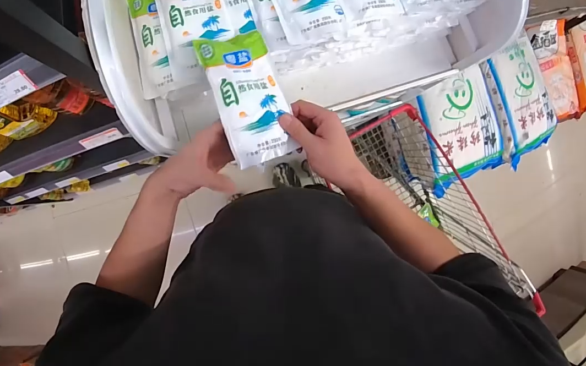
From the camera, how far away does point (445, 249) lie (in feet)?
1.53

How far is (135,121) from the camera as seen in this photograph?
1.148ft

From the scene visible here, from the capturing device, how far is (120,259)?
0.42 metres

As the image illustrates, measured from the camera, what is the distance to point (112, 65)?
1.007ft

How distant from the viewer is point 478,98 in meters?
1.06

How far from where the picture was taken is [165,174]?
1.408 ft

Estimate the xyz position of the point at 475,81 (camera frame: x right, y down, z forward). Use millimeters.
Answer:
(673, -337, 1057)

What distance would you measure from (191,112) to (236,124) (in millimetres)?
210

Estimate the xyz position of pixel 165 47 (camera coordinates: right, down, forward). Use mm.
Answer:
(-186, -199, 445)

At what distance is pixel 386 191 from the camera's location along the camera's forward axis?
45.6 centimetres

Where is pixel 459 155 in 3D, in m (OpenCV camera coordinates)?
(0.594, -0.078, 1.097)

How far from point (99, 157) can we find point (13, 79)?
760 mm

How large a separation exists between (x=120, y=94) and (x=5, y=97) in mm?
156

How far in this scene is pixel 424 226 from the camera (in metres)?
0.46

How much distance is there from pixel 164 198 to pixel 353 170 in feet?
0.83

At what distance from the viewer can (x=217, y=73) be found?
42.5cm
